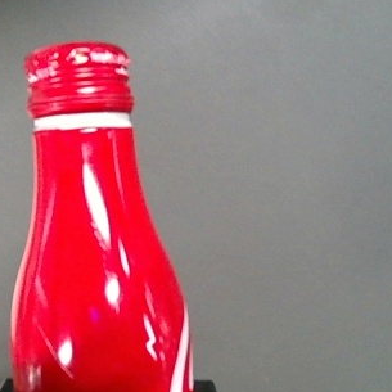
Query: What is the direct line distance between the bottle at <100, 310> and pixel <346, 126>? Measure in centimeters.
Result: 48.0
Query: If I drew a straight line from pixel <326, 254> to pixel <48, 106>, how long would it be? Measure in centimeters.
Result: 49.0
Query: The bottle at <100, 310> is less than 6 cm from camera, true?
Result: No.
Query: Looking at this photo, would you say pixel <216, 225> is nearer to the camera than pixel <54, 333>?
Result: No.
Query: Kindly provide the distance between pixel <216, 225> and pixel <356, 194>. Measure in centimeters.
Result: 15.6
Query: What's the camera's distance to pixel <356, 194>? Measure in centimeters.
Result: 56.4
